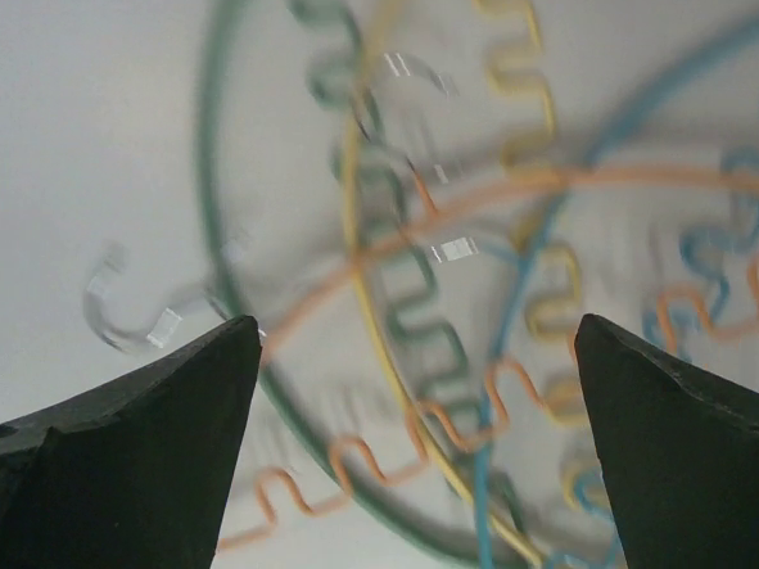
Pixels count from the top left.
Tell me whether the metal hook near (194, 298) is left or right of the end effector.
left
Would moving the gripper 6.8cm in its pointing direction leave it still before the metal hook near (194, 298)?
yes
